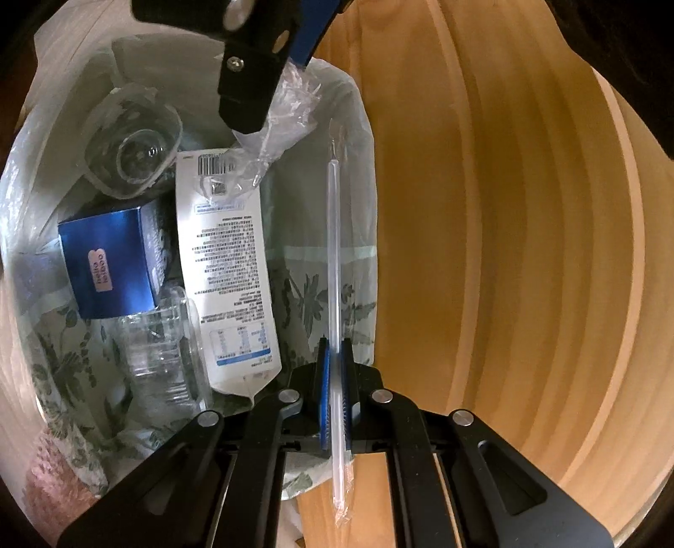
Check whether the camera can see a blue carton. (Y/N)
Y.
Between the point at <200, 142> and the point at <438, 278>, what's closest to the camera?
I'd say the point at <438, 278>.
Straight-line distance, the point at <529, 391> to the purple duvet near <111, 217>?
I don't see the purple duvet anywhere in the frame.
